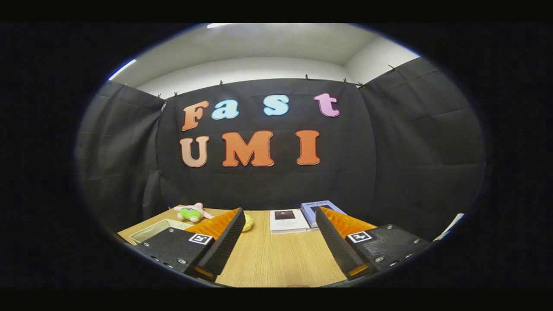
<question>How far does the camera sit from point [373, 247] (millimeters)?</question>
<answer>62 millimeters</answer>
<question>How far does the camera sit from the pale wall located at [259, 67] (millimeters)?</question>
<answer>1370 millimeters</answer>
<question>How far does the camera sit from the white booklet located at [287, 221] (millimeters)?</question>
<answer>680 millimeters</answer>
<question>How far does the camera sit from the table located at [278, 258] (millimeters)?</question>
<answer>381 millimeters</answer>
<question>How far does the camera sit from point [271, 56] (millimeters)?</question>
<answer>1396 millimeters</answer>
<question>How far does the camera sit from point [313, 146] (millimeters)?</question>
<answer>992 millimeters</answer>
